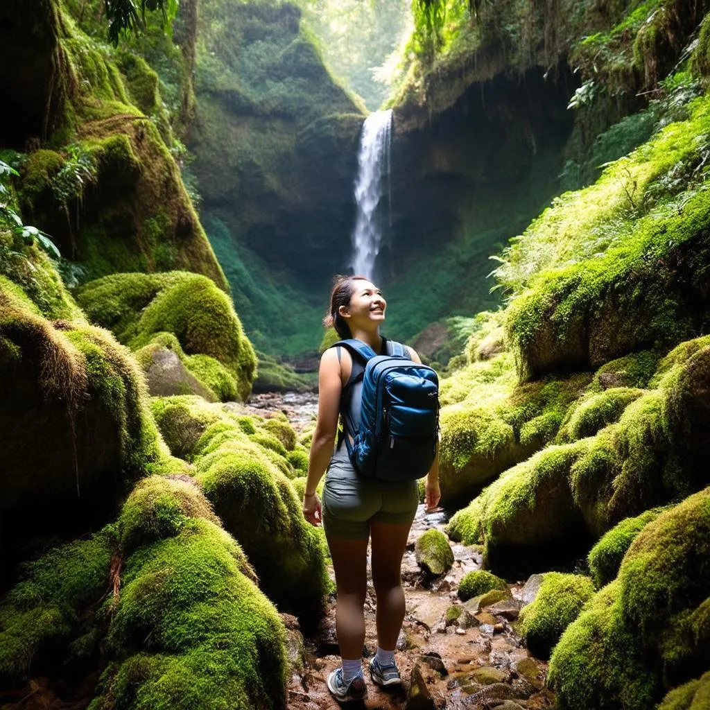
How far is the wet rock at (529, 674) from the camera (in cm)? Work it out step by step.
Edge pixels: (529, 656), (530, 686)
Real span: about 15.1 cm
Span in pixels = sqrt((530 - 529)^2 + (686 - 656)^2) = 30 px
Focal length: about 510 px
Distance = focal length * real span / span in pixels = 510 * 15.1 / 30 = 256.7 cm
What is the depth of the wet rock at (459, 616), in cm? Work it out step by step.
Edge pixels: (444, 617), (478, 622)
Real span: about 22.2 cm
Span in pixels = sqrt((478 - 444)^2 + (622 - 617)^2) = 34 px
Distance = focal length * real span / span in pixels = 510 * 22.2 / 34 = 333.0 cm
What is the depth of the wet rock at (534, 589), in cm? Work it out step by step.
Edge pixels: (541, 573), (525, 604)
Real span: about 23.1 cm
Span in pixels = sqrt((541 - 525)^2 + (604 - 573)^2) = 35 px
Distance = focal length * real span / span in pixels = 510 * 23.1 / 35 = 336.6 cm
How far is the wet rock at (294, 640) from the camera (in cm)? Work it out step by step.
Edge pixels: (289, 613), (299, 675)
Real span: about 34.2 cm
Span in pixels = sqrt((299 - 289)^2 + (675 - 613)^2) = 63 px
Distance = focal length * real span / span in pixels = 510 * 34.2 / 63 = 276.9 cm
